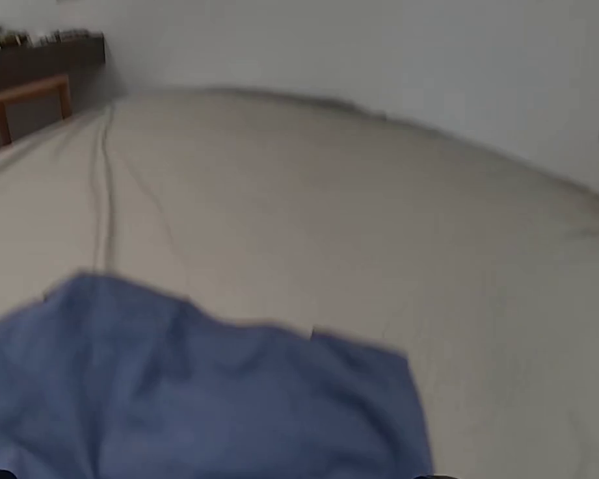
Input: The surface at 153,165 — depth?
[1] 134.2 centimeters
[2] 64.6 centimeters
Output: [2] 64.6 centimeters
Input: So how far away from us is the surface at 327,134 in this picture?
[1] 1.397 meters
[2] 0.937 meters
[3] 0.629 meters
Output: [2] 0.937 meters
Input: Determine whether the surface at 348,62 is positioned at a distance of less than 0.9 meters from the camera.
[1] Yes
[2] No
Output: [2] No
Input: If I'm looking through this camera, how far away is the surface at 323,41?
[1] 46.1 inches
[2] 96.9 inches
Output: [1] 46.1 inches
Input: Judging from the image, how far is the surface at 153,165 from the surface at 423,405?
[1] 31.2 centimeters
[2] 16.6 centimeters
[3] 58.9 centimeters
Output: [3] 58.9 centimeters
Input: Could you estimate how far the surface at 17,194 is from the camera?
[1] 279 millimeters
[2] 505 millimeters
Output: [2] 505 millimeters
